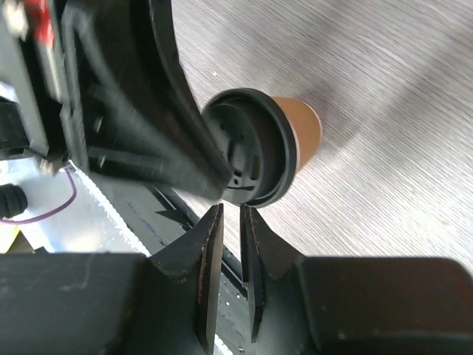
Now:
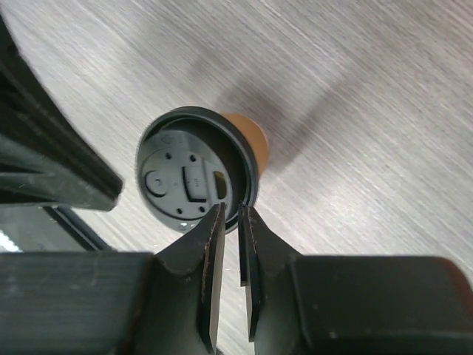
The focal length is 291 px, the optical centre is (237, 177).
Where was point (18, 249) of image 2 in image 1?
[112, 207]
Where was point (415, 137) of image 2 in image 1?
out of view
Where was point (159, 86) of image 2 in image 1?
[222, 31]
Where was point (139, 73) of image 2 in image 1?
[205, 22]
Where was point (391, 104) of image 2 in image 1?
out of view
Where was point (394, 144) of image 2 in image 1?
out of view
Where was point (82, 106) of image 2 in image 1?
hidden
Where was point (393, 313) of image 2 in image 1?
on the gripper
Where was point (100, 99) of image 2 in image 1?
hidden
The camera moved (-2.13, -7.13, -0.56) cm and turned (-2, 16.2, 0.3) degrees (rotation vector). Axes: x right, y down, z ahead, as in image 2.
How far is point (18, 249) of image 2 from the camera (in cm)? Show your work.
Same point in image 1: (112, 207)
Lens distortion: small
Corrected for the turn = (112, 207) rotated by (2, -16.2, -0.3) degrees = (-2, 202)
Parallax in y = 202 - 249 = -47 px
Pixels from centre = 202 - 177 = 25 px
Depth = (focal length · move down - pixels from centre · move ahead) / parallax = (291 · (-7.13) - 25 · (-0.56)) / (-47) = (-2074.83 - (-14)) / (-47) = -2060.83 / (-47) = 43.8 cm
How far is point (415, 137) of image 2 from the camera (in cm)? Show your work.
Same point in image 1: out of view, so can't triangulate
Depth ≈ 22.2 cm
